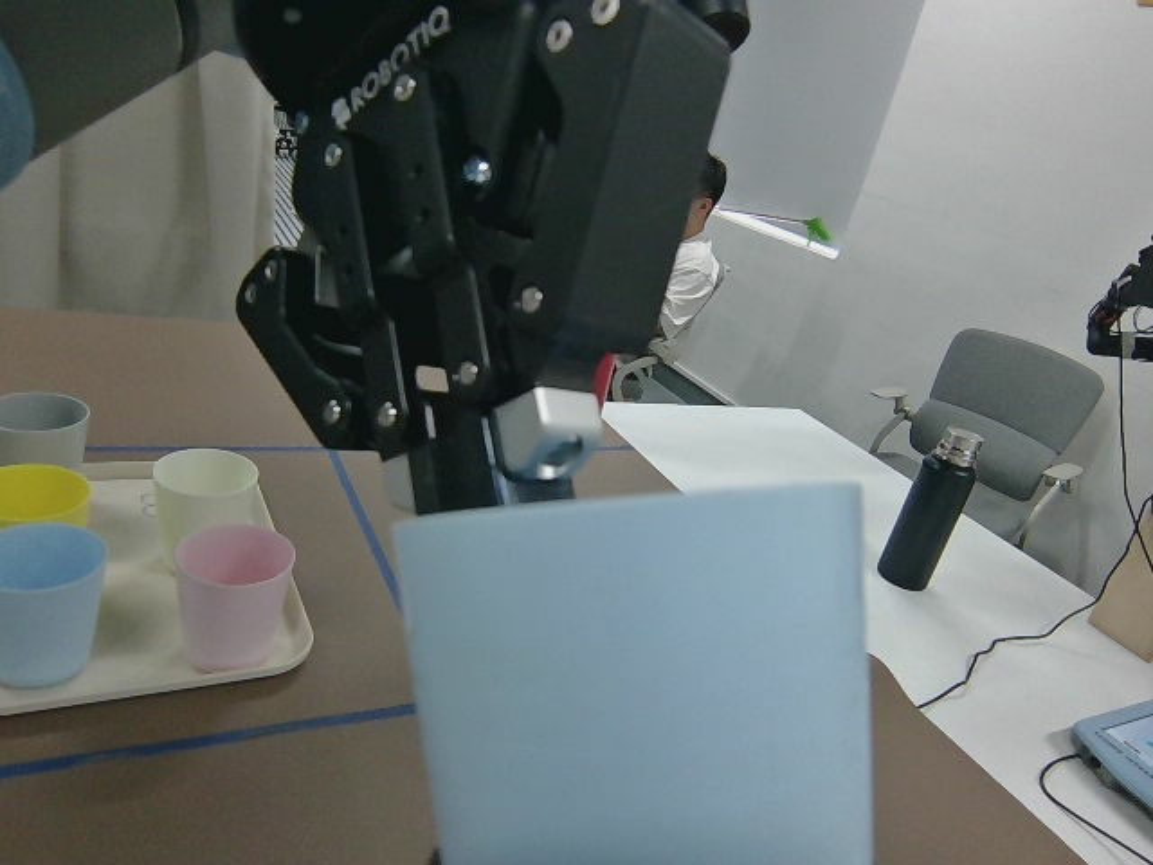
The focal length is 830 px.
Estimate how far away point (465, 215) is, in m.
0.170
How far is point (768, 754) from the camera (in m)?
0.125
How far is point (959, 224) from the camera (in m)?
2.702
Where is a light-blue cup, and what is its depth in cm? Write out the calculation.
Pixel: (54, 563)
Endpoints: (54, 525), (54, 683)
Span in pixels = 683 - 525 = 158 px
Physical span ~ 10.0 cm
Depth = focal length * physical span / span in pixels = 830 * 10.0 / 158 = 52.5 cm
